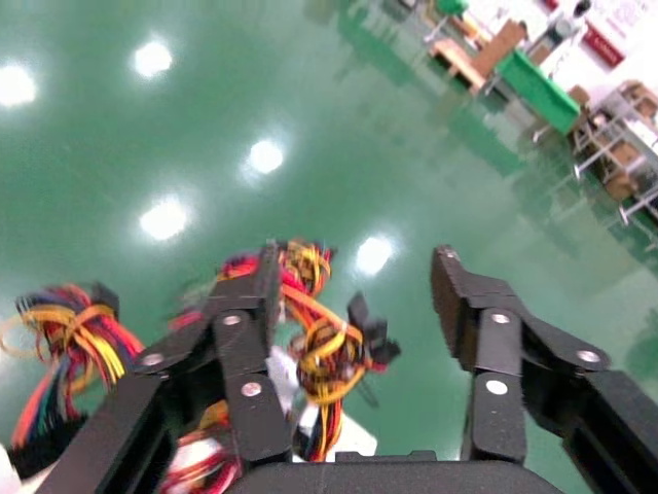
Would pixel (343, 200) be farther from the viewpoint than pixel (439, 205)?
A: Yes B: No
Answer: B
Looking at this photo, what's the depth of pixel (528, 72)?
A: 469 cm B: 675 cm
Answer: A
Find the depth of pixel (227, 161).
A: 344 cm B: 70 cm C: 202 cm D: 119 cm
Answer: C
Which is closer: pixel (238, 64), pixel (650, 79)?
A: pixel (650, 79) B: pixel (238, 64)
Answer: B
For this image, is pixel (380, 228) less than 440 cm away from the camera?
A: No B: Yes
Answer: B
Work out how far pixel (380, 228) is from pixel (439, 205).
A: 137 cm B: 79 cm C: 409 cm D: 237 cm
Answer: B
Please estimate how far pixel (528, 72) lies from pixel (238, 64).
A: 345 cm B: 77 cm C: 127 cm D: 209 cm
Answer: A
